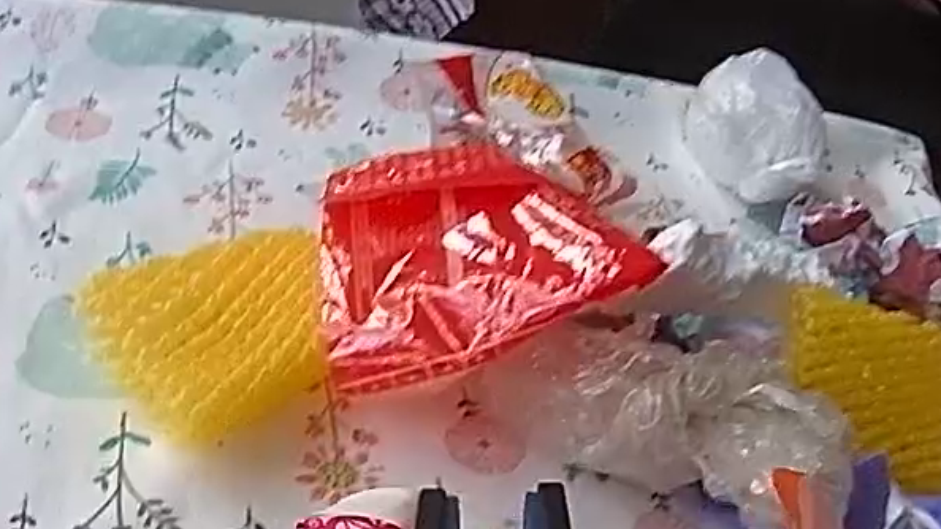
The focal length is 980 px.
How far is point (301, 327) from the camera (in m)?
0.257
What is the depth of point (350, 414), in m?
0.265
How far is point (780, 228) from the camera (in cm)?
41.1
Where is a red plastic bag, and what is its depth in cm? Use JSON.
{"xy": [444, 252], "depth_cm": 25.9}
